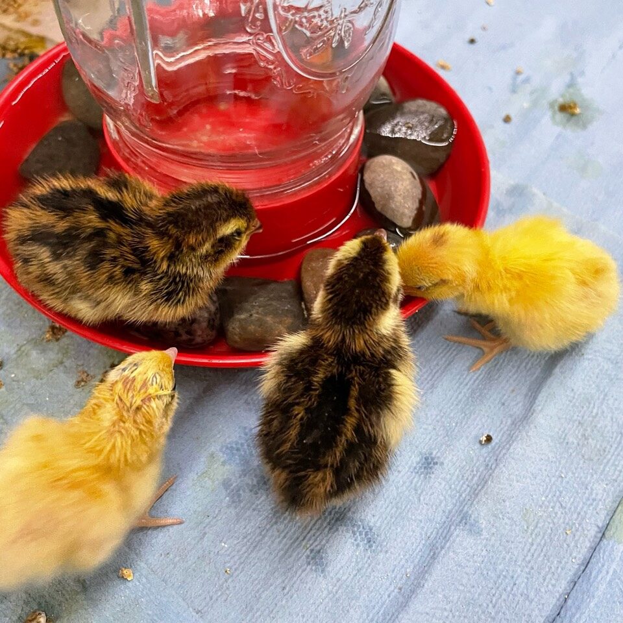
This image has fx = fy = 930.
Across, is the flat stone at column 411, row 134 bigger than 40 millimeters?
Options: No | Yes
No
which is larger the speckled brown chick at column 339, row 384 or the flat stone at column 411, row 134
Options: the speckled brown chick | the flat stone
the speckled brown chick
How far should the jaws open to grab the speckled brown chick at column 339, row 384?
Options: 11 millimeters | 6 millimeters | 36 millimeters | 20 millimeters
36 millimeters
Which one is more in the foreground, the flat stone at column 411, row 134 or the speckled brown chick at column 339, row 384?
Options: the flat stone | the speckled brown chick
the speckled brown chick
